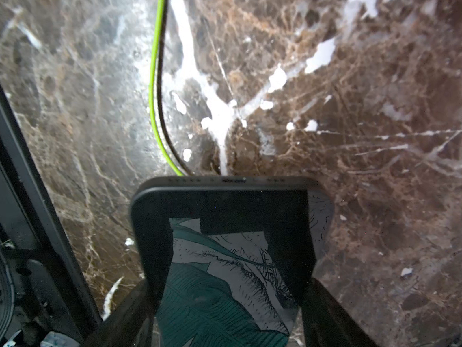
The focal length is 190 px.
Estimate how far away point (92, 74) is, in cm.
9.5
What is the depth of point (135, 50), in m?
0.090
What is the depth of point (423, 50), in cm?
8.4
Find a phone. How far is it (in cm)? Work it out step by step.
Position in the image: (231, 236)
Endpoints: (142, 261), (316, 261)
Span in pixels = 316 - 142 = 174 px
Actual span: about 6.7 cm
Distance = focal length * actual span / span in pixels = 190 * 6.7 / 174 = 7.3 cm
